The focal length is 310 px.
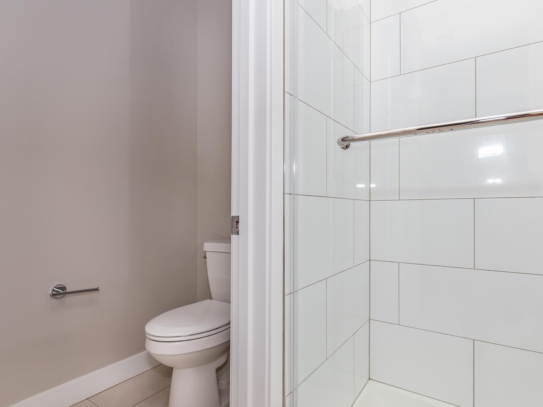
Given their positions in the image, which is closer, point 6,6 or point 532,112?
point 532,112

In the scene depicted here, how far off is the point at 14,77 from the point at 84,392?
1.44 meters

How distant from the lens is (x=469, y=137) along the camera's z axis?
109cm

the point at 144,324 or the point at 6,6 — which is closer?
the point at 6,6

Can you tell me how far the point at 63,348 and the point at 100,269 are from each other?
14.6 inches

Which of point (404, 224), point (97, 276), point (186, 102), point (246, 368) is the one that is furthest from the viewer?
point (186, 102)

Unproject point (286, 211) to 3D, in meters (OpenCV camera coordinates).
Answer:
(0.04, 0.02, 0.80)

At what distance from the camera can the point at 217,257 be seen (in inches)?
67.6

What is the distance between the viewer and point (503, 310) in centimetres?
104

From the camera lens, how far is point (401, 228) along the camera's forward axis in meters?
1.21

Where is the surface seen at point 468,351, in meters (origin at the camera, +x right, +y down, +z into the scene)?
(0.68, 0.51, 1.09)

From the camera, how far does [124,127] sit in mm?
1639

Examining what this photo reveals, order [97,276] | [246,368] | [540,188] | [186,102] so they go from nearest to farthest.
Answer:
[246,368] → [540,188] → [97,276] → [186,102]

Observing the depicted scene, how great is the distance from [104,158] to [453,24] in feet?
5.31

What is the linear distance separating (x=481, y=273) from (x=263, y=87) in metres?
0.95

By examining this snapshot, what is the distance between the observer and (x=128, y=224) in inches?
65.0

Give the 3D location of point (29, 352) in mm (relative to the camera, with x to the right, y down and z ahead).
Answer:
(-1020, 628, 1263)

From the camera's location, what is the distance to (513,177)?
103 centimetres

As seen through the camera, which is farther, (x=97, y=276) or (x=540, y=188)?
(x=97, y=276)

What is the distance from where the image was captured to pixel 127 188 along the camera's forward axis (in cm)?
165

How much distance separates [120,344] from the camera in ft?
5.25

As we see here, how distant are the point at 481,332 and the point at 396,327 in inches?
10.8

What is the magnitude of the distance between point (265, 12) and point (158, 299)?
62.8 inches
